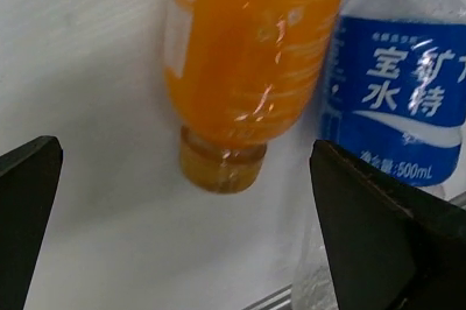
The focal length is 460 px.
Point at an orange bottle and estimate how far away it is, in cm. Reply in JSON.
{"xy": [255, 47], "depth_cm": 15.3}
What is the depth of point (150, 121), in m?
0.224
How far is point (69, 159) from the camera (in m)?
0.222
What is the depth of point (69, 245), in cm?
23.9
